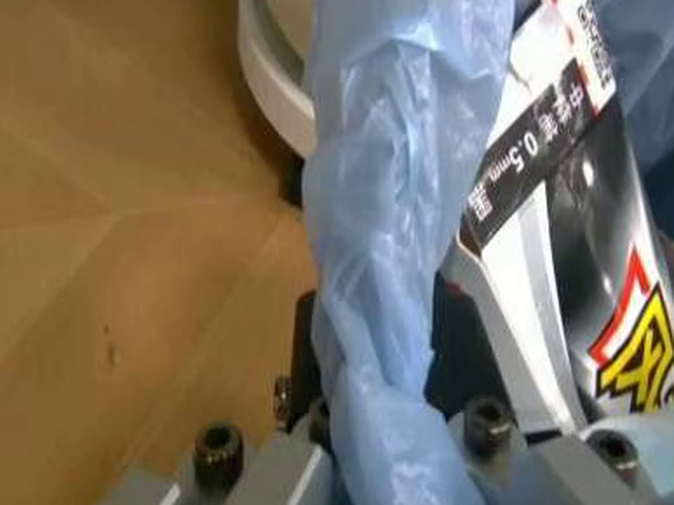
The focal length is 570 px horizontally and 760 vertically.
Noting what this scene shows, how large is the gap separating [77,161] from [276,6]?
0.892ft

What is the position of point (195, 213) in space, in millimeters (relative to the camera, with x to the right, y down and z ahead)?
(-152, -32, 618)

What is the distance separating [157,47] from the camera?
2.379 feet

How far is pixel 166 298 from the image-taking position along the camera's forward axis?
1.860 ft

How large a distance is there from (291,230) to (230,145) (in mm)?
116

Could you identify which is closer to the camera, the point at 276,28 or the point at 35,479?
the point at 35,479

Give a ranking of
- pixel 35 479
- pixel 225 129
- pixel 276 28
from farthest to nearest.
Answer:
pixel 225 129, pixel 276 28, pixel 35 479

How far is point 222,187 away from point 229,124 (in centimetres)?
7.3

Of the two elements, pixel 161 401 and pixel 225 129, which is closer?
pixel 161 401

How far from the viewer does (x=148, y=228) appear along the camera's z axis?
60.2cm

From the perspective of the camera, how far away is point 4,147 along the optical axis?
0.627 m

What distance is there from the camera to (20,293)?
55.1 centimetres

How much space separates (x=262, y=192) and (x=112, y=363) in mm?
211

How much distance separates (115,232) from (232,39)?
0.865 ft

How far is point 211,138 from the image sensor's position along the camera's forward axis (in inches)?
26.27

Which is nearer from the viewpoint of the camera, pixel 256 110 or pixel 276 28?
pixel 276 28

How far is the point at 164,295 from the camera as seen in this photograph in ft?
1.868

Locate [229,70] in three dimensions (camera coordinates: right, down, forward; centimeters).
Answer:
(-13.5, -17.1, 72.1)

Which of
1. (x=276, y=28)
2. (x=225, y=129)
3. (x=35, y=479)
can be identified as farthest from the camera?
(x=225, y=129)

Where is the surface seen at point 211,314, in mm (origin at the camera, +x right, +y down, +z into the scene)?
(-125, 46, 567)

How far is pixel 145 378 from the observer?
52.8cm

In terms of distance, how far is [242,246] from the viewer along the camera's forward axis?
23.89 inches

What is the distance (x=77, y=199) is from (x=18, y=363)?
15.0 centimetres
